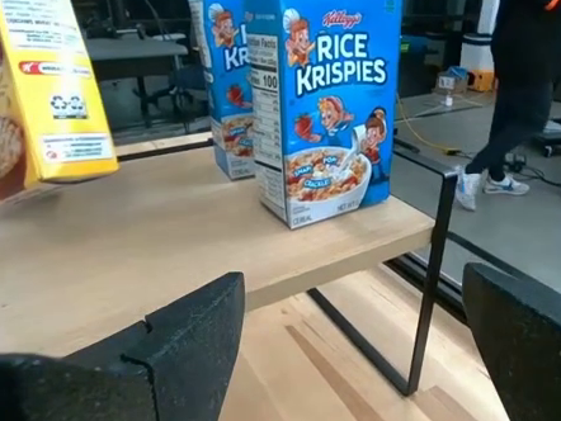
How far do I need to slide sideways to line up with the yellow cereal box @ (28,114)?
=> left 13.6 cm
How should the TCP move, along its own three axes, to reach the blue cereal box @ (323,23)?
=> left 0.8 cm, up 7.0 cm and forward 11.6 cm
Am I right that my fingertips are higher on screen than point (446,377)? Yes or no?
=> yes
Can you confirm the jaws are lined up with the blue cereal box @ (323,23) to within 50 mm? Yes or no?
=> no
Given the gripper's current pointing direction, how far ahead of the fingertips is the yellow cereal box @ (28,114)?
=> approximately 8.3 cm
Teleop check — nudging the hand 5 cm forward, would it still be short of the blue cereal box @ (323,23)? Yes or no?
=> yes
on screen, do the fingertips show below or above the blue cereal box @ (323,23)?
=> below
